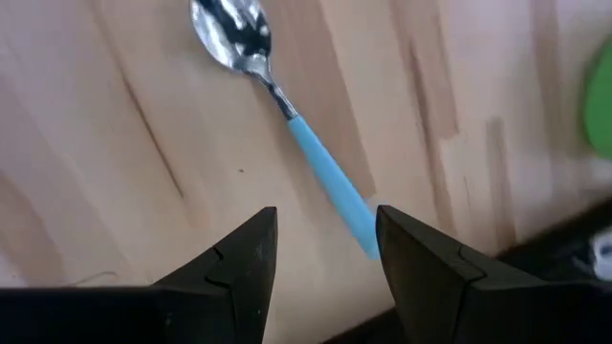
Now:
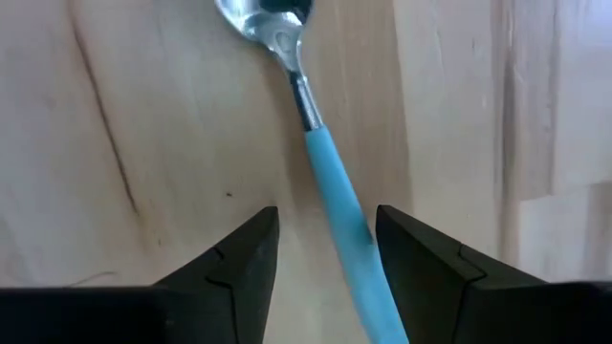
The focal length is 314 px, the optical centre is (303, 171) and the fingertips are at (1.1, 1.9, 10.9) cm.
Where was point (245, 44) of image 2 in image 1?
[236, 74]
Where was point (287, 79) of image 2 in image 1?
[267, 89]
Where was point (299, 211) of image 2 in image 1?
[293, 174]
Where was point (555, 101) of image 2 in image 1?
[448, 70]
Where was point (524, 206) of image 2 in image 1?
[442, 143]
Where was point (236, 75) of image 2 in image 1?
[233, 94]
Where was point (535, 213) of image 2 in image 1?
[450, 146]
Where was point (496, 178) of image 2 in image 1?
[418, 126]
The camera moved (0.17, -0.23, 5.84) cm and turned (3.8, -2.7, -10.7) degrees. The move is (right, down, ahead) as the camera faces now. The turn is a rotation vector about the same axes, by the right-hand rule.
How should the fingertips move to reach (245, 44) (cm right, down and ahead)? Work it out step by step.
Match in image 1: (236, 74)
Lens distortion: small
Corrected for the turn = (236, 74) rotated by (-3.8, 2.7, 10.7) degrees = (269, 88)
Shift in y = 88 - 44 = 44 px
Pixels from centre = 88 - 171 = -83 px
Depth = (focal length * move down - pixels from centre * move ahead) / shift = (314 * (-0.23) - (-83) * 5.84) / 44 = (-72.22 - (-484.72)) / 44 = 412.5 / 44 = 9.4 cm
Right of the camera = (x - centre x) * depth / focal length = (245 - 303) * 9.4 / 314 = -1.7 cm
Down from the camera = (y - centre y) * depth / focal length = (44 - 171) * 9.4 / 314 = -3.8 cm
Offset = (right, down, depth) - fingertips = (-1.7, -3.8, 9.4) - (1.1, 1.9, 10.9) = (-2.8, -5.7, -1.5) cm
Is that point where the fingertips would close? no
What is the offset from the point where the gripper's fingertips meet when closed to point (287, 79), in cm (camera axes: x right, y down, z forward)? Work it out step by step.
Match in image 1: (267, 89)
Lens distortion: small
Corrected for the turn = (267, 89) rotated by (-3.8, 2.7, 10.7) degrees = (296, 107)
Shift in y = 107 - 79 = 28 px
Pixels from centre = 107 - 171 = -64 px
Depth = (focal length * move down - pixels from centre * move ahead) / shift = (314 * (-0.23) - (-64) * 5.84) / 28 = (-72.22 - (-373.76)) / 28 = 301.54 / 28 = 10.8 cm
Right of the camera = (x - centre x) * depth / focal length = (287 - 303) * 10.8 / 314 = -0.6 cm
Down from the camera = (y - centre y) * depth / focal length = (79 - 171) * 10.8 / 314 = -3.2 cm
Offset = (right, down, depth) - fingertips = (-0.6, -3.2, 10.8) - (1.1, 1.9, 10.9) = (-1.7, -5.1, -0.1) cm
Is that point where the fingertips would close? no
